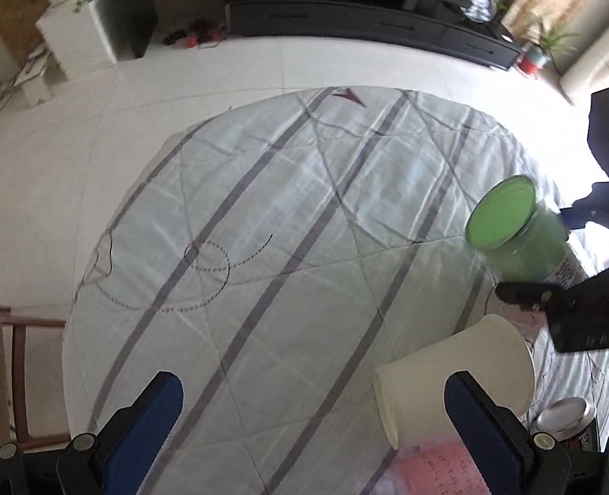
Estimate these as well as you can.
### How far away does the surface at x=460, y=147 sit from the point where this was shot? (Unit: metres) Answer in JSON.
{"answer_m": 0.260}

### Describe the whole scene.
A table covered with a pale quilted cloth with dark stripes stands in a room with a light tiled floor. A white cup lies on its side near a pink item and a can, while a black gripper on the right holds a green container. A dark low cabinet and a potted plant are in the background.

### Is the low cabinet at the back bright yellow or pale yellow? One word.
Black

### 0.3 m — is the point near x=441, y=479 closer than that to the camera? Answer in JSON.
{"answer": true}

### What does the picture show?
A robot gripper holds a green container over a table with a striped, quilted cloth, where a white cup lies on its side.

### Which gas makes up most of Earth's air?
Nitrogen

